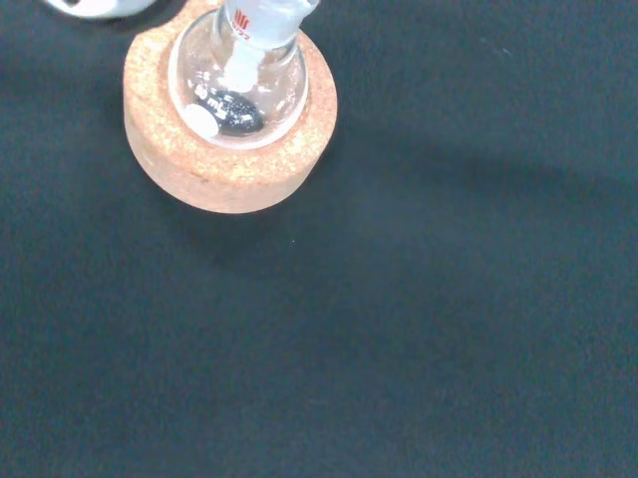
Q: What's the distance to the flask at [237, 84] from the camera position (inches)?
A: 8.2in
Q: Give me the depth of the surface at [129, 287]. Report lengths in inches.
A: 8.7in
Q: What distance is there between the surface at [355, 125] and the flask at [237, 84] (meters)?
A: 0.075m
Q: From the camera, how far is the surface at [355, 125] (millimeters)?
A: 270mm
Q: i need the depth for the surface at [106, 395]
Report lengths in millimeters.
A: 207mm
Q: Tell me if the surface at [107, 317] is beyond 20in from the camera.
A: no
